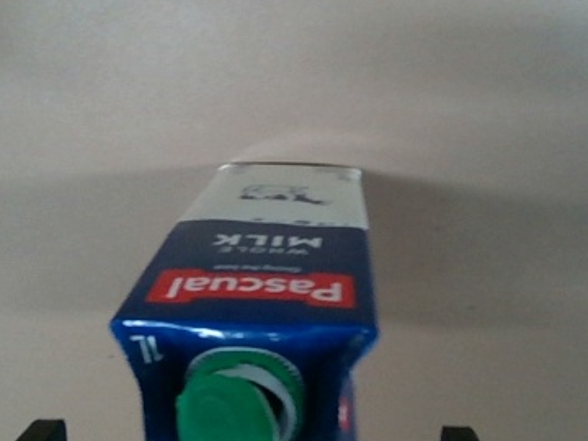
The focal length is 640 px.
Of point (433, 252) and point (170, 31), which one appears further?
point (433, 252)

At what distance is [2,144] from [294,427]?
26.0cm

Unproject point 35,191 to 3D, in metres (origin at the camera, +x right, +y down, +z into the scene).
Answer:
(-0.142, -0.016, 0.347)

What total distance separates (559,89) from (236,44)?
165mm

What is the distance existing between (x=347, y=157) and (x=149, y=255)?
0.403 feet

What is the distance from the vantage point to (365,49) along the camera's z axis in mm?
317

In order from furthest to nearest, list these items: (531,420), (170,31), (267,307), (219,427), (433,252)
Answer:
(531,420), (433,252), (170,31), (267,307), (219,427)

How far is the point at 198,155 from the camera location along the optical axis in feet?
1.106

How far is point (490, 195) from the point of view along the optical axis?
1.103 feet

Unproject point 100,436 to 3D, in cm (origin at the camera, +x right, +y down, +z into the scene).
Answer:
(-12.1, 13.5, 39.2)

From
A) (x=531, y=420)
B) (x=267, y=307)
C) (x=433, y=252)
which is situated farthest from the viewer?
(x=531, y=420)

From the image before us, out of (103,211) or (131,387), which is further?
(131,387)

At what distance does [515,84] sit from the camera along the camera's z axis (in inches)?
12.56

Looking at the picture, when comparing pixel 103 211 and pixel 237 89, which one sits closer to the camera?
pixel 237 89

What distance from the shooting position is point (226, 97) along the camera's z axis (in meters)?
0.327

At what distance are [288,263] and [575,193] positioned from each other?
20.6 centimetres

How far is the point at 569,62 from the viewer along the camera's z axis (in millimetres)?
315

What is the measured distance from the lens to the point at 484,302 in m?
0.354

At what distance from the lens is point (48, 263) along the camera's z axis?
0.359m

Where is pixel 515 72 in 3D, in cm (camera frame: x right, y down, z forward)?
(11.1, -7.4, 31.7)

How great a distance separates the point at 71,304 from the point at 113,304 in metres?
0.025

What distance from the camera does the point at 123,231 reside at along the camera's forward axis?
352 mm

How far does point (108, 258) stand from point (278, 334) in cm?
22.5
